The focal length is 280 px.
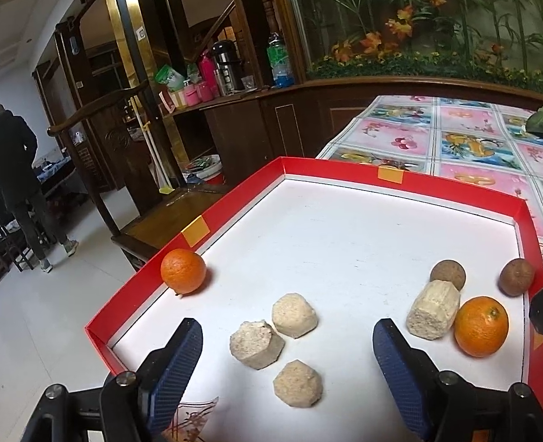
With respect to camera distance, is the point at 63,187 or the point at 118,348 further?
the point at 63,187

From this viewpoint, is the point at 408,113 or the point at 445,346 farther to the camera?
the point at 408,113

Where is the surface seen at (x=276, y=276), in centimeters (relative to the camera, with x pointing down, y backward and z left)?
(3.9, -19.2, -0.3)

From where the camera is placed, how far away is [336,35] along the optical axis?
117.4cm

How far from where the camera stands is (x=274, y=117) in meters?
1.435

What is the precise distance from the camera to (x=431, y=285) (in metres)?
0.127

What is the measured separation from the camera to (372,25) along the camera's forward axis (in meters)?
1.037

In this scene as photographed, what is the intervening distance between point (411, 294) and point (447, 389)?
0.330 ft

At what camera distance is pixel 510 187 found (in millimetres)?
231

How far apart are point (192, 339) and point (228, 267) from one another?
11.2 cm

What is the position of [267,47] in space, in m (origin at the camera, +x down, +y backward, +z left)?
(-0.954, -1.321, 0.037)

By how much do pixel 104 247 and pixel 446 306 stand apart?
2355 millimetres

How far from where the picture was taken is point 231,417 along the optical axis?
114 millimetres

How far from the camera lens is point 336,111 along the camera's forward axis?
1.334 meters

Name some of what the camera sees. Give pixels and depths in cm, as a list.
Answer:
- orange (183, 271): 18.3 cm
- red-rimmed white tray (526, 231): 14.9 cm

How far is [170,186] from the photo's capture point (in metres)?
1.911

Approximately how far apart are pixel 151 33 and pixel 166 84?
461mm

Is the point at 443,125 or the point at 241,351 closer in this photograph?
the point at 241,351
